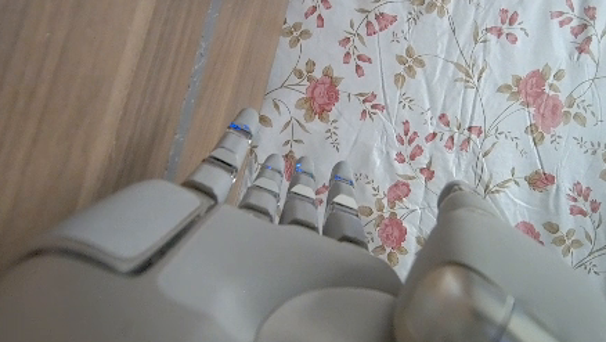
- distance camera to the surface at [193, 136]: 27 cm
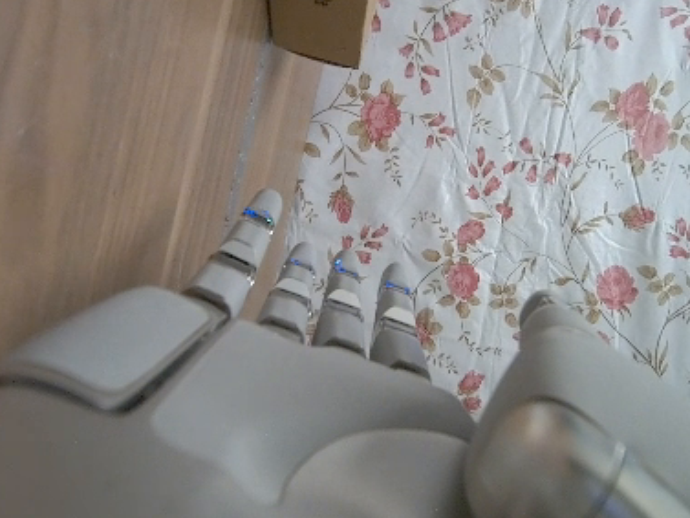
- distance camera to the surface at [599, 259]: 58 cm
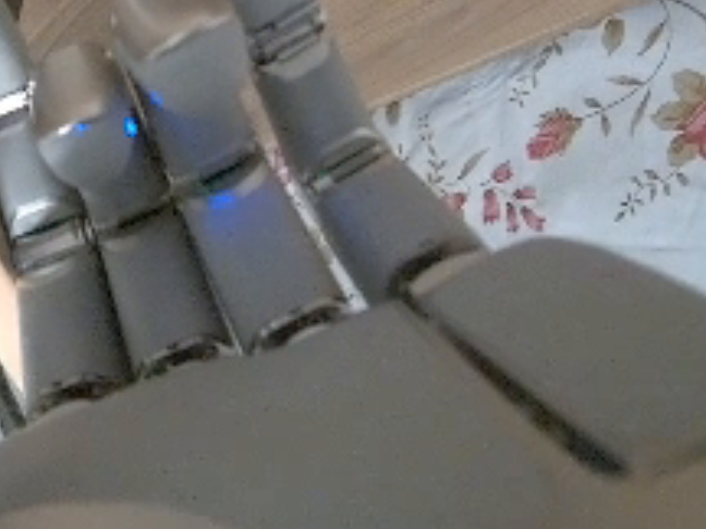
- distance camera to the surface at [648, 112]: 62 cm
